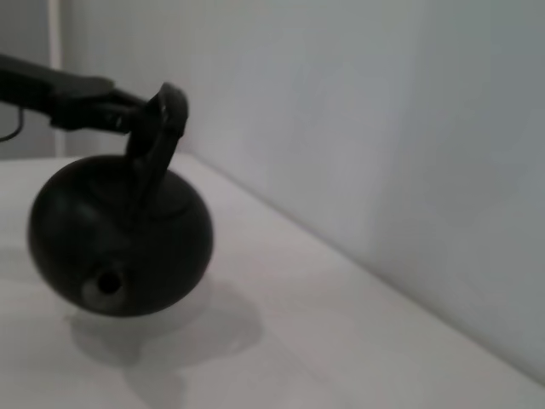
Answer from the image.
Query: How far back is the spot at 389,46 relative to the teapot near 120,238, as seen by the camera?
(A) 220 millimetres
(B) 150 millimetres
Result: B
Query: How far back is the spot at 453,344 relative to the spot at 56,222, as seen by the camera?
(A) 106 millimetres
(B) 71 millimetres
(C) 48 millimetres
(D) 32 millimetres
Result: A
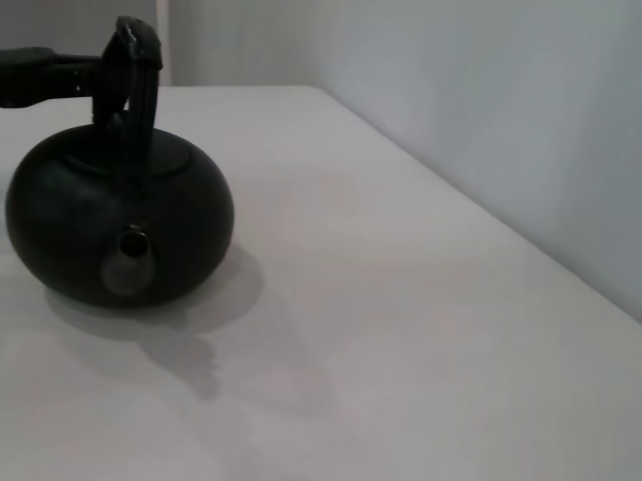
Query: How far back is the spot at 228,24 relative to the spot at 588,125, as seen by the camera?
(A) 2539 millimetres
(B) 615 millimetres
(C) 303 millimetres
(D) 1250 millimetres
Result: B
Query: How far back is the spot at 532,163 relative to the teapot near 118,221, as seen by the camera?
(A) 90 millimetres
(B) 178 millimetres
(C) 353 millimetres
Result: B
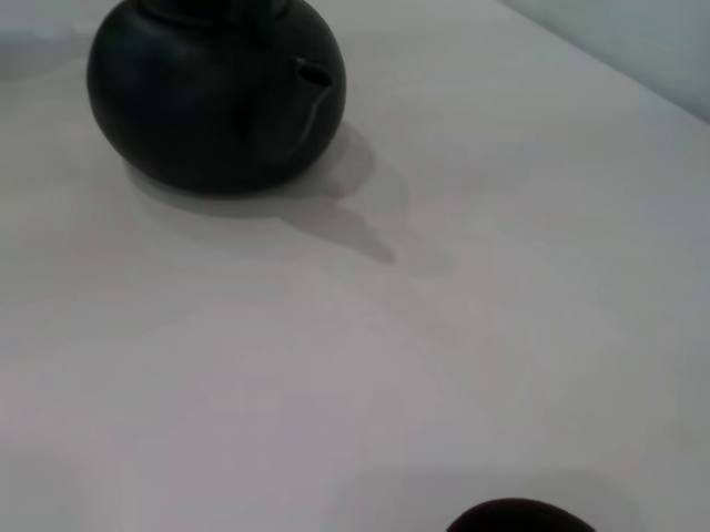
Query: How far back is the spot at 554,162 relative to the spot at 614,500, as seen by the camera?
(A) 309 millimetres
(B) 172 millimetres
Result: B
